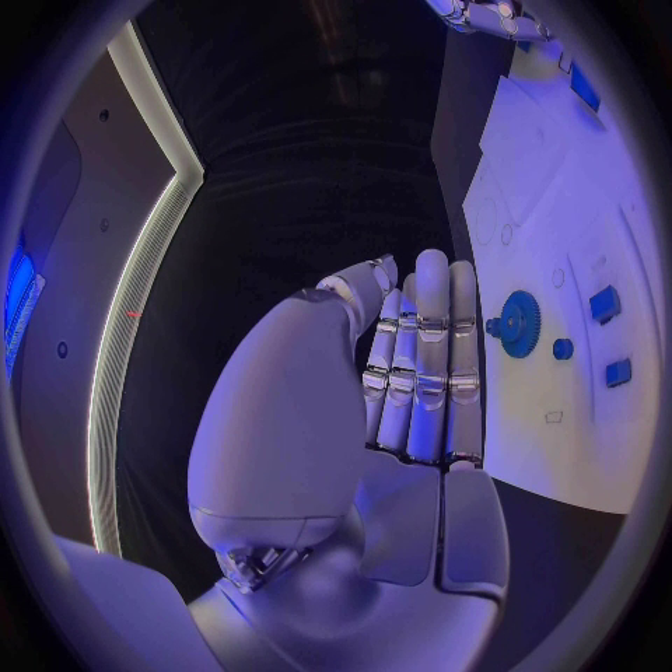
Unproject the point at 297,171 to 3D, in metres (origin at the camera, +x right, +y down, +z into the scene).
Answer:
(-0.230, -0.735, 0.898)

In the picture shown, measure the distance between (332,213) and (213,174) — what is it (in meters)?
1.212

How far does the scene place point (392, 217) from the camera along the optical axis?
0.730 m

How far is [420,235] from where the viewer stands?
691 millimetres

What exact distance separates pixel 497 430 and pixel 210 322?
105.1 cm

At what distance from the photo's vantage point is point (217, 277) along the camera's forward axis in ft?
2.811

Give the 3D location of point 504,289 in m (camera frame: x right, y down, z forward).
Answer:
(0.213, -0.048, 0.186)

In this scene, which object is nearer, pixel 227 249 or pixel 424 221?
pixel 424 221

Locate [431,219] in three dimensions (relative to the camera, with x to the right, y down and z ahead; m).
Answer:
(0.396, -0.399, 0.697)

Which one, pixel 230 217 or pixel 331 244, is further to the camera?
pixel 230 217

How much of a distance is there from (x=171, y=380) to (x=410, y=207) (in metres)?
1.393

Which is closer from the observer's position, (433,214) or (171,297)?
(433,214)

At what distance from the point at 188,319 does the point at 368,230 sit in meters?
0.993

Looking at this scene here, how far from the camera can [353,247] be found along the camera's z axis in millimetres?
734

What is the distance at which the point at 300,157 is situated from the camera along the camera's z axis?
0.918m

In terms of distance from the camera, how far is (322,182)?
0.842m

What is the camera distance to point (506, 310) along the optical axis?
16.6 centimetres

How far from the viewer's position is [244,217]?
91.1cm

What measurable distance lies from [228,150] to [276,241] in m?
0.980

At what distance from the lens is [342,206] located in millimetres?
788

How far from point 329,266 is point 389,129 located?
75.7cm
